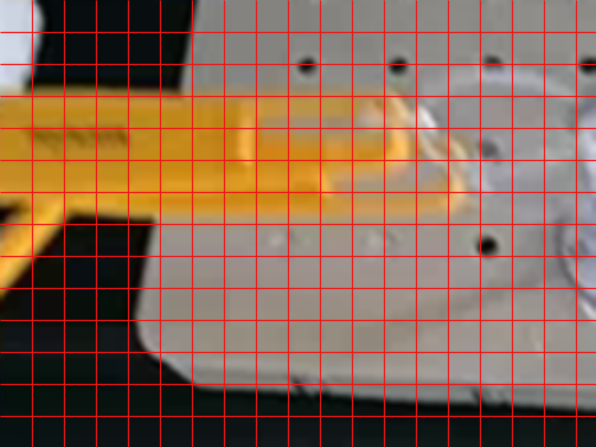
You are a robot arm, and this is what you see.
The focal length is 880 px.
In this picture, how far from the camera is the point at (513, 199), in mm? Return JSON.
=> {"answer_mm": 246}
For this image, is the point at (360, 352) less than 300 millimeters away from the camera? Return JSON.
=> {"answer": true}
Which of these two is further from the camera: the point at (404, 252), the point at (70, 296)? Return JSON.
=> {"answer": "point at (70, 296)"}
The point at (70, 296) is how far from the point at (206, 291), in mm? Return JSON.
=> {"answer_mm": 57}
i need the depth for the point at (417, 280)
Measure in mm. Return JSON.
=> {"answer_mm": 245}
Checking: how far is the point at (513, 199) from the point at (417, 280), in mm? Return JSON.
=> {"answer_mm": 36}
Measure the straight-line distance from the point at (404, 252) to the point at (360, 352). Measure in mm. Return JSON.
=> {"answer_mm": 31}
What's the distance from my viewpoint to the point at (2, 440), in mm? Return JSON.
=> {"answer_mm": 280}
